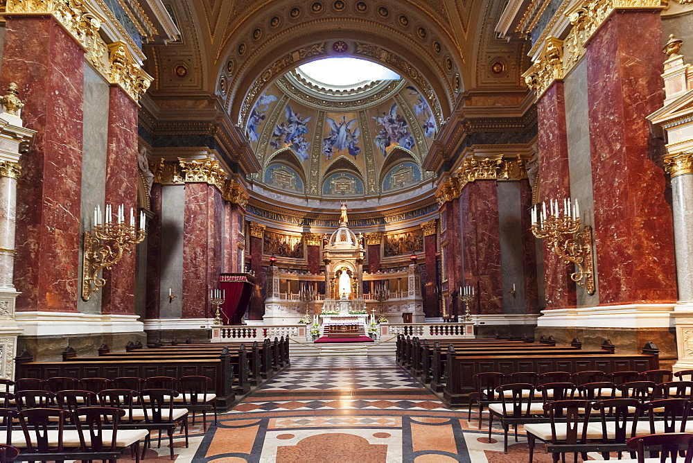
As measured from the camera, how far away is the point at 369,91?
34.7 m

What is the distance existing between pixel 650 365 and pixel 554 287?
3.97m

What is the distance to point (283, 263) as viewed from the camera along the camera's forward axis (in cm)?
3375

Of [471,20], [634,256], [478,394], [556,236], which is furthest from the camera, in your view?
[471,20]

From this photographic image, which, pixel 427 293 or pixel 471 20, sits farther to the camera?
pixel 427 293

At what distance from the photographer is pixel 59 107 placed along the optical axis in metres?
10.0

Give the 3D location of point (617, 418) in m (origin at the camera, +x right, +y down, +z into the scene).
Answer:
(2.52, 1.73, 5.02)

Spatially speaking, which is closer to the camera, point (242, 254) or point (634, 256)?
point (634, 256)

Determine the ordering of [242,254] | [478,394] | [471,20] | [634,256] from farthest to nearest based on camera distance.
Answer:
[242,254] > [471,20] > [634,256] > [478,394]

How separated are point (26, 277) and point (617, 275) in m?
10.4

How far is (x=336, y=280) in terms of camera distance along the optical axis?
3127 centimetres

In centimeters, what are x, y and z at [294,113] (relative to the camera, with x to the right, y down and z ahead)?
(-334, -764, 3494)

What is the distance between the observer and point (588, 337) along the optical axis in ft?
34.7

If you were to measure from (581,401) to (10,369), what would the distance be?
8088mm

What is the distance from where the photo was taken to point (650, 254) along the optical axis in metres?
9.39

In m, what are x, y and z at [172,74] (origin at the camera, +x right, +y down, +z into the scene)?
(-6.83, -6.15, 21.17)

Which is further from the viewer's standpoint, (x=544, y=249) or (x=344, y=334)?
(x=344, y=334)

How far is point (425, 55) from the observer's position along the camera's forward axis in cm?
2447

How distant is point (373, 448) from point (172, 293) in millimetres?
15155

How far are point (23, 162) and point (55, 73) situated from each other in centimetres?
179

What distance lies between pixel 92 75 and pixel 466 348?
1011cm

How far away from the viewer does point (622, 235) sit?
966 cm

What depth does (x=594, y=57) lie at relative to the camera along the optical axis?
35.2ft
